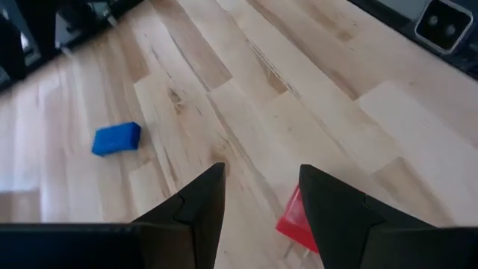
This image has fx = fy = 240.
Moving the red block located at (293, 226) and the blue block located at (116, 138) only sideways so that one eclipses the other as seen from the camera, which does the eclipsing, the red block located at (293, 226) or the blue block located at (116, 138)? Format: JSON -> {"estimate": "the red block"}
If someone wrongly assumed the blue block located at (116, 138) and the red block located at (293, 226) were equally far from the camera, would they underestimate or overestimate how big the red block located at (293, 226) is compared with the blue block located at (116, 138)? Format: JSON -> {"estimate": "overestimate"}
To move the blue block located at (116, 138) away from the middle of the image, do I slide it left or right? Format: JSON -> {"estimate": "left"}
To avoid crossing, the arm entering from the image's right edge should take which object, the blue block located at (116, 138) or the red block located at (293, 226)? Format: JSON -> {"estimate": "the red block"}
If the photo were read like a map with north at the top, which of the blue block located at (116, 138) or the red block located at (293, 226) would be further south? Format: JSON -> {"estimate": "the red block"}
